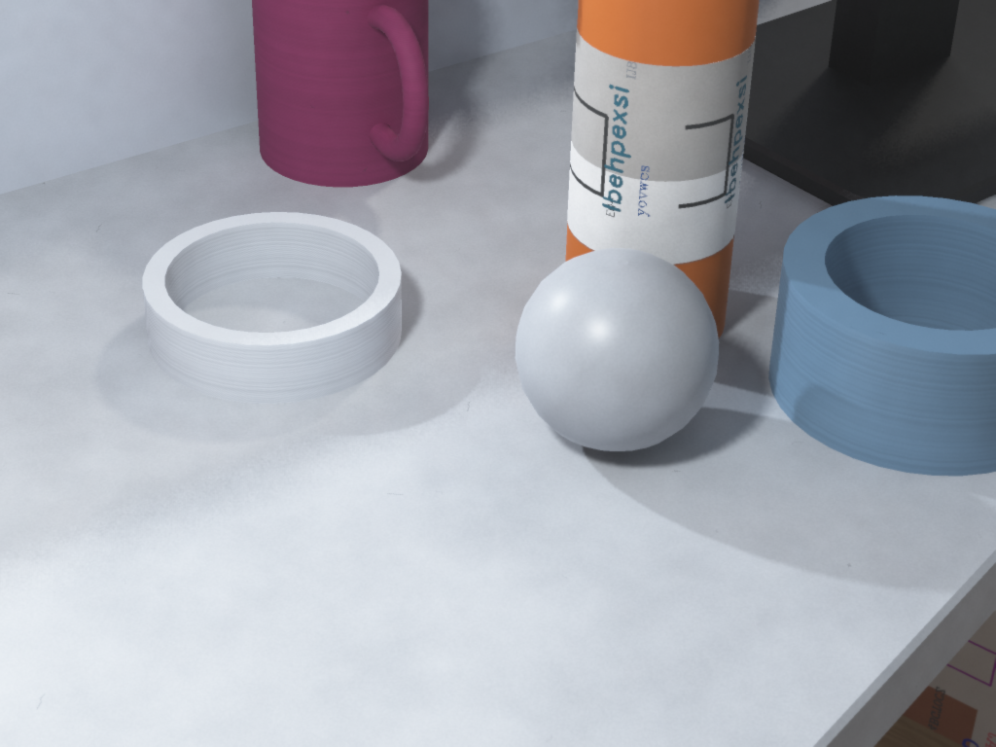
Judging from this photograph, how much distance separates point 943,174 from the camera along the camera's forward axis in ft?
2.56

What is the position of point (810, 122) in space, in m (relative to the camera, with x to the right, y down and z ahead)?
(0.135, -0.108, 0.819)

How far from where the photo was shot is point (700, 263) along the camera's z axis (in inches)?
26.03

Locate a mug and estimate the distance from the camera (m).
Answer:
(341, 88), 0.757 m

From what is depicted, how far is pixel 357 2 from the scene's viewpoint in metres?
0.74

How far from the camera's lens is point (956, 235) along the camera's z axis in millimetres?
676

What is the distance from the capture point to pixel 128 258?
731mm

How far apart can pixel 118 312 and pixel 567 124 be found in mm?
235

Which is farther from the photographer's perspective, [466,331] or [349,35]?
[349,35]

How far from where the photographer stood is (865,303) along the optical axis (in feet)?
2.27

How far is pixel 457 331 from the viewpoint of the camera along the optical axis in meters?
0.69

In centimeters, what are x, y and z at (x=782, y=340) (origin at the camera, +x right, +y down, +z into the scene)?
(9.7, -1.1, 64.8)

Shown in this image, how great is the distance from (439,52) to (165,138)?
141 mm

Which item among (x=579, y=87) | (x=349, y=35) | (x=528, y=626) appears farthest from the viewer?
(x=349, y=35)

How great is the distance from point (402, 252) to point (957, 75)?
0.946 ft

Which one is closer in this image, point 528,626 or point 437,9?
point 528,626

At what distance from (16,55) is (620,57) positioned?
0.26 meters

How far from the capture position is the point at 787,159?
79.0 cm
